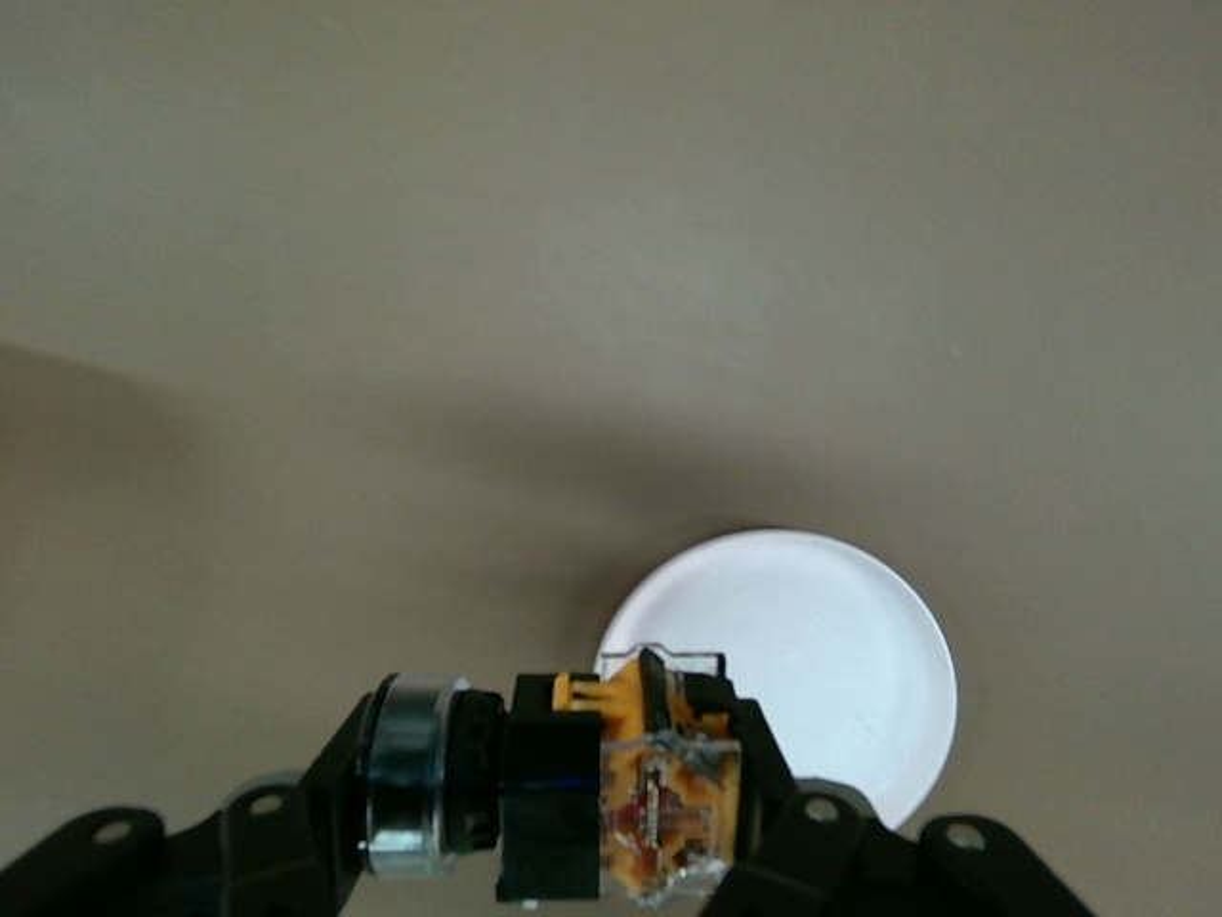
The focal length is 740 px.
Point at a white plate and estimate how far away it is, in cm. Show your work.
Position in the image: (825, 639)
Endpoints: (669, 562), (952, 740)
Span in pixels = √((952 - 669)² + (740 - 562)²) = 334 px
Actual span ≈ 16.9 cm
Depth = focal length × actual span / span in pixels = 740 × 16.9 / 334 = 37.4 cm
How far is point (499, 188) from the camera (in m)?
0.365
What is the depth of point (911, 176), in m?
0.353
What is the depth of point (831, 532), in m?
0.379
